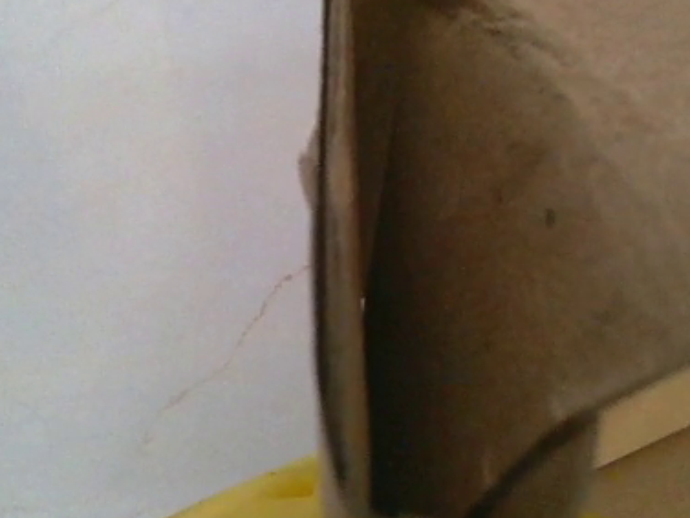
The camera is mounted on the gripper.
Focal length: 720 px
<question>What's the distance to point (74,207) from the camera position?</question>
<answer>roughly 23.8 cm</answer>
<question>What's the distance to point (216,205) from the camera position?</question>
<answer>roughly 24.1 cm</answer>
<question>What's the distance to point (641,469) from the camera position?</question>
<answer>roughly 20.0 cm</answer>
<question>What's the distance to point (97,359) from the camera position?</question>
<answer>roughly 21.2 cm</answer>
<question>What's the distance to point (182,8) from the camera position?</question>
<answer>roughly 28.8 cm</answer>
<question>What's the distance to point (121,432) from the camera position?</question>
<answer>roughly 20.3 cm</answer>
